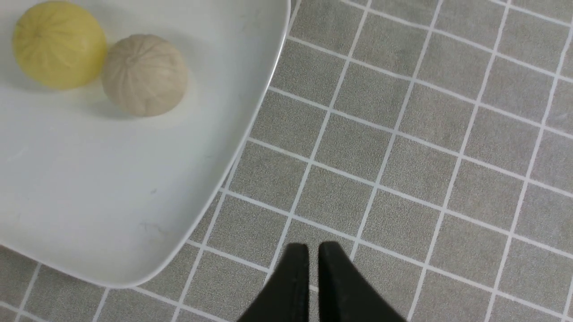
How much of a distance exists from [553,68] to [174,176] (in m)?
0.286

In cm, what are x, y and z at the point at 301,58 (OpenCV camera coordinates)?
(0.5, -8.2, 30.1)

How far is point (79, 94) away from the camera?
0.924 feet

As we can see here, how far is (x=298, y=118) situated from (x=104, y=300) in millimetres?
182

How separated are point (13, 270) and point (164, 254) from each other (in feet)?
0.367

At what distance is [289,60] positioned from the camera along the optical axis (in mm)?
301

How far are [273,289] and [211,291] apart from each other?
203mm

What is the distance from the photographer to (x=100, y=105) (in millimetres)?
281

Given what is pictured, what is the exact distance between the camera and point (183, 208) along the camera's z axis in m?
0.271

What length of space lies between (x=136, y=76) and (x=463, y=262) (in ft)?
0.809

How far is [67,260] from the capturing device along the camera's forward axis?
0.261 m

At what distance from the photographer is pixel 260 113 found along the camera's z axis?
0.294 metres

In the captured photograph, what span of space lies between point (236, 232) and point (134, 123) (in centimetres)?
10.3

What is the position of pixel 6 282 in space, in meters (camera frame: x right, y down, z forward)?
(-0.195, 0.078, 0.275)

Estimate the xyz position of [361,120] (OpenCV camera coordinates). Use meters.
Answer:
(0.048, -0.035, 0.295)

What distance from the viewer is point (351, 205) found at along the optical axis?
0.286m

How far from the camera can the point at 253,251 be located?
280 millimetres

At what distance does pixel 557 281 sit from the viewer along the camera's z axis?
0.917ft

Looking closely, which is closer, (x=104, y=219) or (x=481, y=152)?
(x=104, y=219)

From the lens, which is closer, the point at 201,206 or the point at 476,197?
the point at 201,206

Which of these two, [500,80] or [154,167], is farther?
[500,80]
